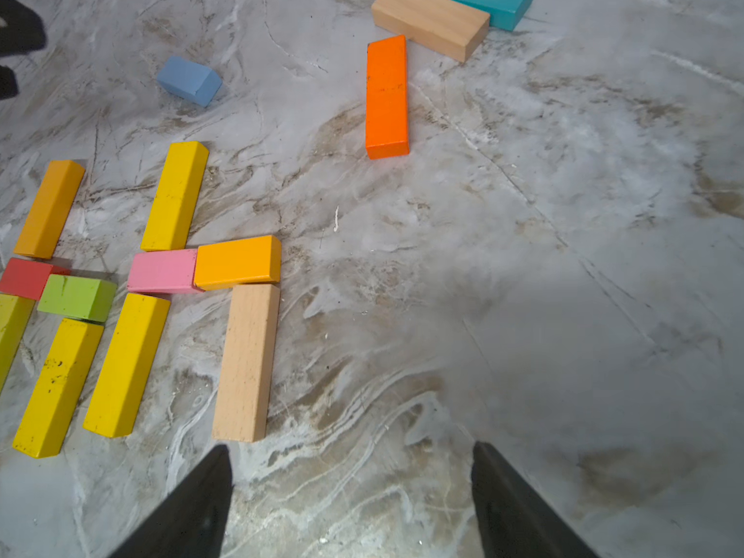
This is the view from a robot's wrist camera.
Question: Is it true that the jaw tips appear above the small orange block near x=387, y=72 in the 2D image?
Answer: No

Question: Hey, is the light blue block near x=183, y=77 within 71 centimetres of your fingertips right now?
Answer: Yes

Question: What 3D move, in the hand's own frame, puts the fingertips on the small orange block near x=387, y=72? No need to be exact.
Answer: 2 centimetres right / 10 centimetres up / 21 centimetres forward

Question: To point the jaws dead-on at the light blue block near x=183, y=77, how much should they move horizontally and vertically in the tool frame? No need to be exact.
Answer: 16 centimetres left / 11 centimetres up

